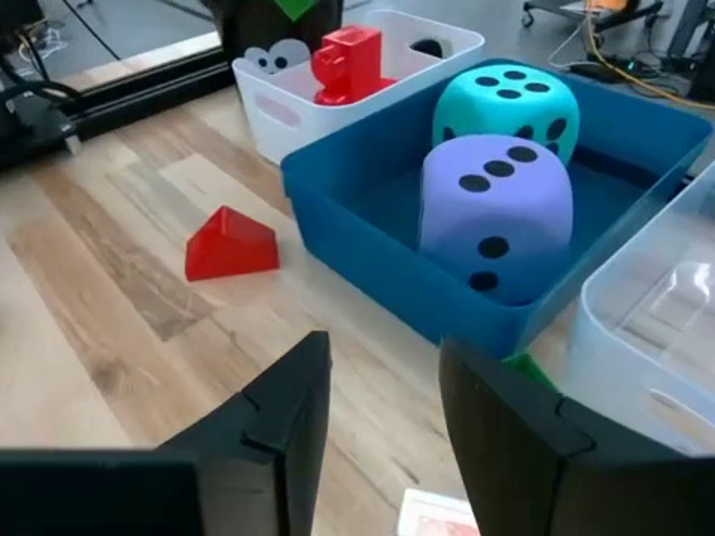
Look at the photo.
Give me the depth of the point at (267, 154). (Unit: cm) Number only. 43.7
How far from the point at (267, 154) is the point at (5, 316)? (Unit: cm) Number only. 24.0
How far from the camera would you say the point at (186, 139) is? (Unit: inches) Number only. 18.8
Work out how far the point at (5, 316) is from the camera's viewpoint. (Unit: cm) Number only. 30.9
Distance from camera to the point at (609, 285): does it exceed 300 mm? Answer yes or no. no
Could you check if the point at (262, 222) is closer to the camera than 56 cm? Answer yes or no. yes
